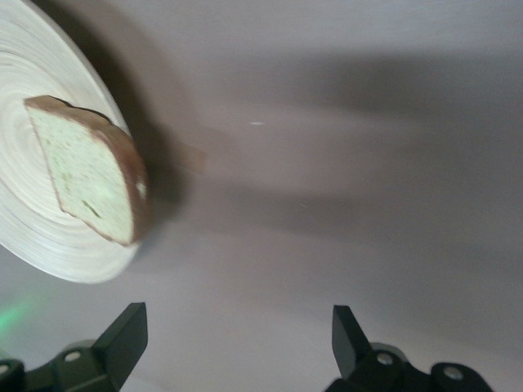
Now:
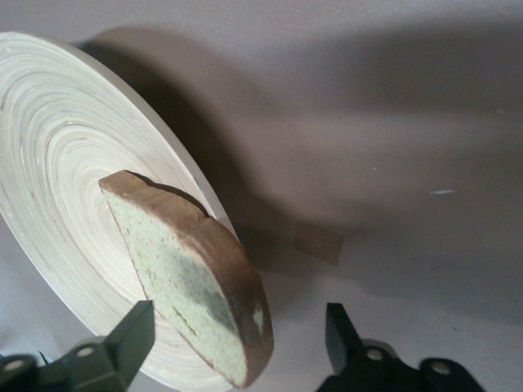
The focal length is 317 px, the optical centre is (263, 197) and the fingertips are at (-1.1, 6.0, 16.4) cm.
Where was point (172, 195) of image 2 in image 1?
[87, 111]
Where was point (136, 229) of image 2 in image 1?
[56, 137]
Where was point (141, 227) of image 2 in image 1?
[62, 134]
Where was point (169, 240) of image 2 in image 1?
[84, 138]
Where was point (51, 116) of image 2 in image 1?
out of view
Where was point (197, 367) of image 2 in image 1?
[99, 259]
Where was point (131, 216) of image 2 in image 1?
[53, 126]
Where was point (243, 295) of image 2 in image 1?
[131, 171]
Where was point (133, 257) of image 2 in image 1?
[50, 166]
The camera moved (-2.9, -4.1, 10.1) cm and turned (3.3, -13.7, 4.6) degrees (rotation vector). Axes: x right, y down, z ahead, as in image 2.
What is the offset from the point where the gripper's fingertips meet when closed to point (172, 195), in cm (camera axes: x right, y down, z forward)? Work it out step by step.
In image 1: (87, 111)
Lens distortion: small
With the camera's turn undone = (87, 111) rotated by (-3.3, 13.7, -4.6) degrees = (173, 147)
Parallax in y = 147 - 195 = -48 px
Pixels from centre = 147 - 197 = -50 px
Depth = (focal length · move down - pixels from centre · move ahead) / parallax = (317 · (-4.1) - (-50) · 10.1) / (-48) = (-1299.7 - (-505)) / (-48) = -794.7 / (-48) = 16.6 cm
Right of the camera = (x - centre x) · depth / focal length = (172 - 263) · 16.6 / 317 = -4.8 cm
Down from the camera = (y - centre y) · depth / focal length = (195 - 197) · 16.6 / 317 = -0.1 cm
From the fingertips = (right, down, depth) - fingertips = (-4.8, -0.1, 16.6) - (-1.1, 6.0, 16.4) = (-3.7, -6.1, 0.2) cm
If I closed now, would that point be between the fingertips? no
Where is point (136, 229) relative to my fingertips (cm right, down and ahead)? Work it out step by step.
In image 1: (56, 137)
Lens distortion: small
With the camera's turn undone = (56, 137) rotated by (-3.3, 13.7, -4.6) degrees = (149, 173)
Parallax in y = 173 - 229 = -56 px
Pixels from centre = 173 - 197 = -24 px
Depth = (focal length · move down - pixels from centre · move ahead) / parallax = (317 · (-4.1) - (-24) · 10.1) / (-56) = (-1299.7 - (-242.4)) / (-56) = -1057.3 / (-56) = 18.9 cm
Right of the camera = (x - centre x) · depth / focal length = (136 - 263) · 18.9 / 317 = -7.6 cm
Down from the camera = (y - centre y) · depth / focal length = (229 - 197) · 18.9 / 317 = 1.9 cm
From the fingertips = (right, down, depth) - fingertips = (-7.6, 1.9, 18.9) - (-1.1, 6.0, 16.4) = (-6.5, -4.1, 2.5) cm
If I closed now, would that point be between the fingertips? no
